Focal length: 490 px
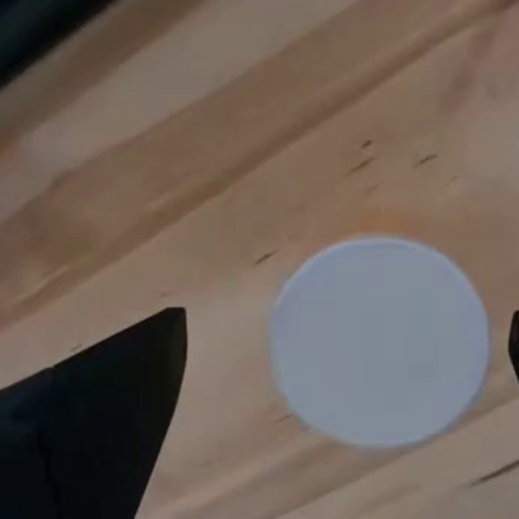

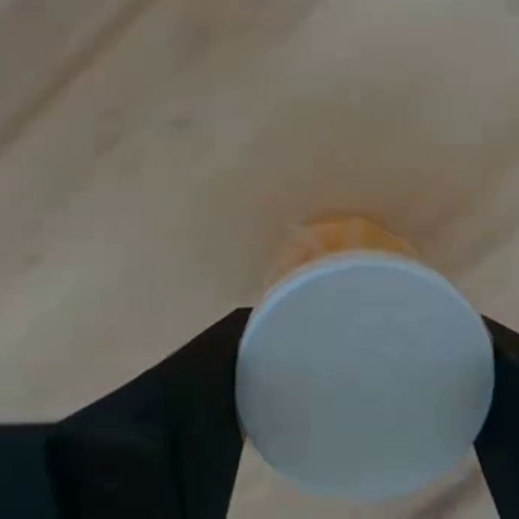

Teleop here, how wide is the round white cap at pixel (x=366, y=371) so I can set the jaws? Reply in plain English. I'd put it at 4.3 cm.
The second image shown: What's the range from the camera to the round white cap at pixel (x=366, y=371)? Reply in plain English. 7.9 cm.
